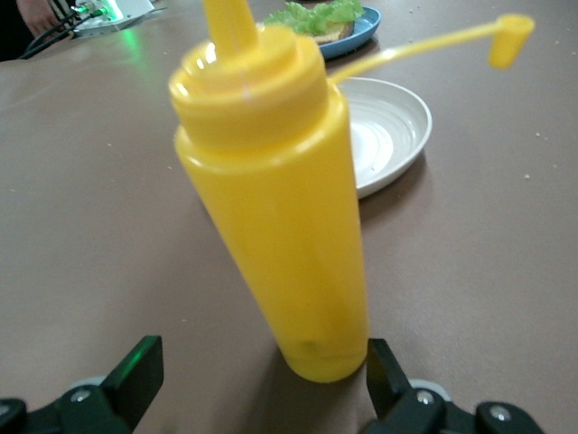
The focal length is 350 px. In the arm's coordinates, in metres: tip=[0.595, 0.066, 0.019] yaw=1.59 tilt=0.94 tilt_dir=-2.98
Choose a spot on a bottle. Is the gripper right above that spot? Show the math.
Bottle: at (264, 142)
Where the gripper would land: (279, 367)
Gap right in the picture ≈ 0.027 m, ignoring height (the point only appears left of the landing spot because of the viewpoint)
Gap up in the picture ≈ -0.012 m, ignoring height (the point only appears above the landing spot because of the viewpoint)
Picture right, in the arm's axes = (cos(yaw), sin(yaw)) = (cos(1.59), sin(1.59)) = (-0.019, 1.000)
Picture up, in the arm's axes = (-sin(yaw), cos(yaw)) = (-1.000, -0.019)
Move = gap right · picture right + gap up · picture up = 0.027 · (-0.019, 1.000) + (-0.012) · (-1.000, -0.019) = (0.011, 0.027) m
Goal = tip + move = (0.595, 0.066) + (0.011, 0.027) = (0.606, 0.093) m
Length of the move = √(0.011² + 0.027²) = 0.029 m
Lined up (within 0.02 m)? 0.029 ≥ 0.02, so no
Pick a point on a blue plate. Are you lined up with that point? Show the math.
Blue plate: at (344, 44)
Where the gripper would land: (279, 367)
Gap right in the picture ≈ 0.088 m
Gap up in the picture ≈ 0.406 m
Picture right, in the arm's axes = (cos(yaw), sin(yaw)) = (cos(1.59), sin(1.59)) = (-0.019, 1.000)
Picture up, in the arm's axes = (-sin(yaw), cos(yaw)) = (-1.000, -0.019)
Move = gap right · picture right + gap up · picture up = 0.088 · (-0.019, 1.000) + 0.406 · (-1.000, -0.019) = (-0.408, 0.080) m
Goal = tip + move = (0.595, 0.066) + (-0.408, 0.080) = (0.187, 0.146) m
Length of the move = √((-0.408)² + 0.080²) = 0.416 m
Lined up (within 0.02 m)? 0.416 ≥ 0.02, so no
